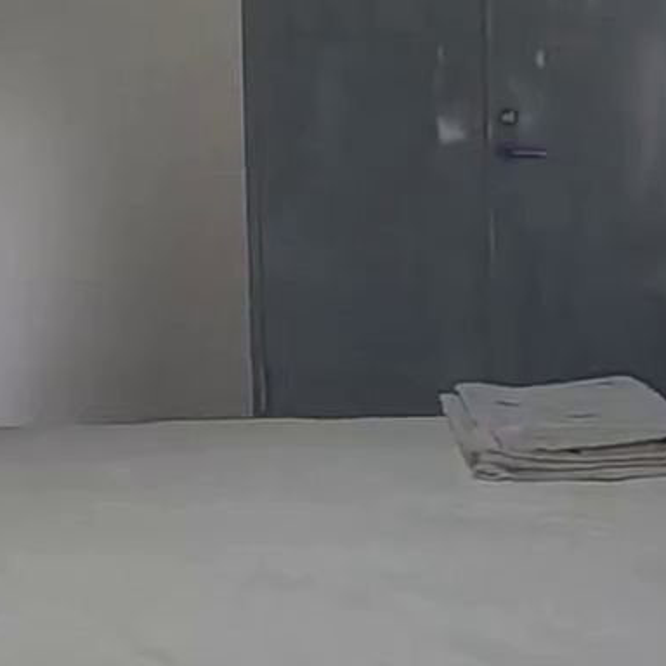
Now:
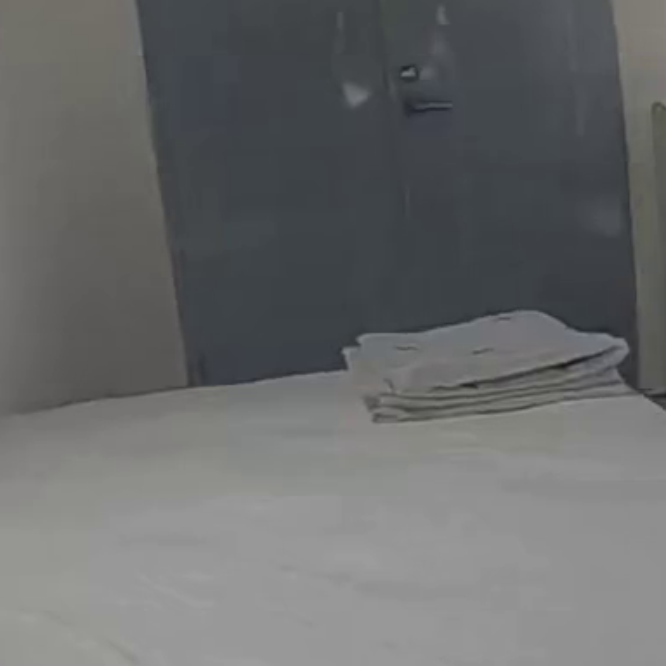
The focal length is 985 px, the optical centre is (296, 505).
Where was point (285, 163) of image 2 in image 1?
[375, 195]
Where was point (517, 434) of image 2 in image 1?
[618, 506]
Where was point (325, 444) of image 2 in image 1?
[424, 495]
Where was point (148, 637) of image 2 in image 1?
out of view
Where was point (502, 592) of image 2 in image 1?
out of view
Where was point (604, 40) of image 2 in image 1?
out of view
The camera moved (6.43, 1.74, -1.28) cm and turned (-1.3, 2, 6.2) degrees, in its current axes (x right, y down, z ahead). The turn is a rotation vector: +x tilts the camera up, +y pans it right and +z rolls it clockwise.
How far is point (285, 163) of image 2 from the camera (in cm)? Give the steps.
Match in image 1: (375, 195)
Lens distortion: too large to triangulate
Estimated depth ≈ 281.0 cm
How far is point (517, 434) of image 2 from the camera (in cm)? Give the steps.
Match in image 1: (618, 506)
Lens distortion: too large to triangulate
Estimated depth ≈ 99.4 cm
